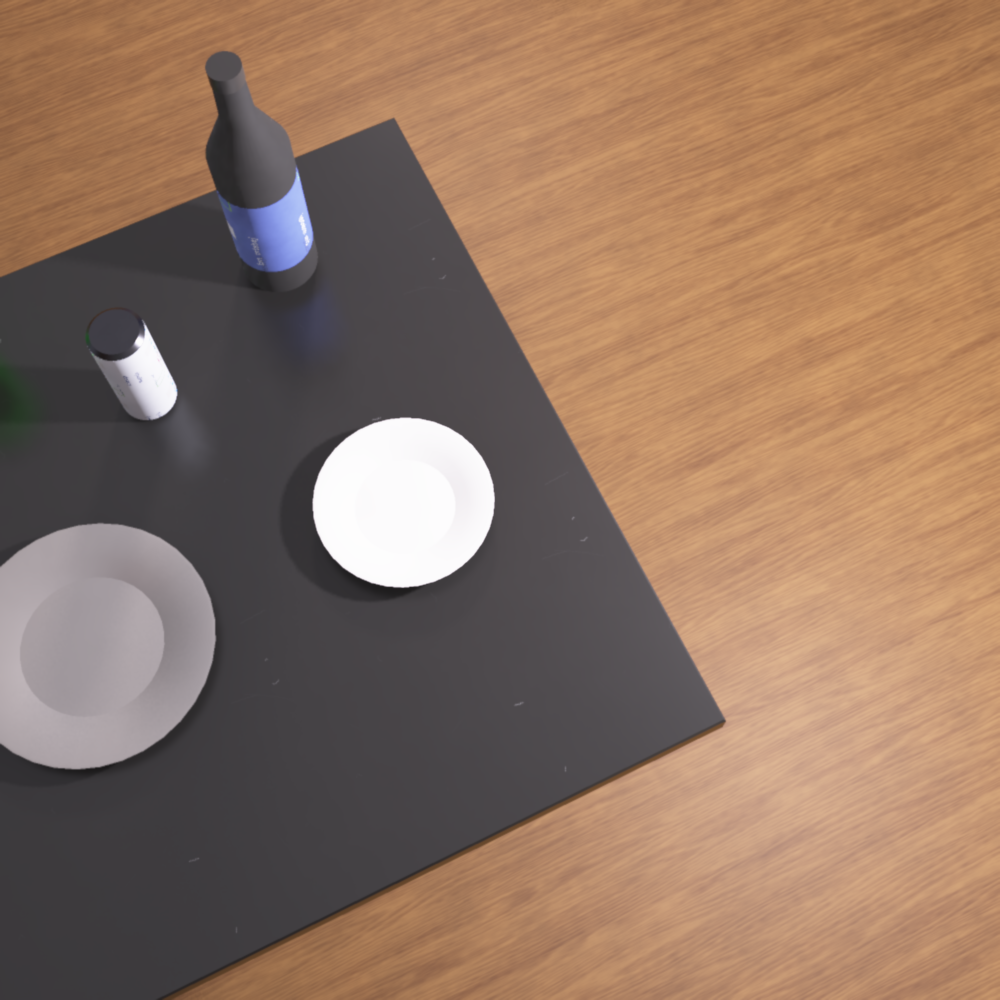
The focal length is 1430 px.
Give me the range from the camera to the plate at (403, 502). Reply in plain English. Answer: The depth is 134 cm.
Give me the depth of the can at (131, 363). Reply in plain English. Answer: The depth is 127 cm.
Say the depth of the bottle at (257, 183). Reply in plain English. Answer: Around 125 cm.
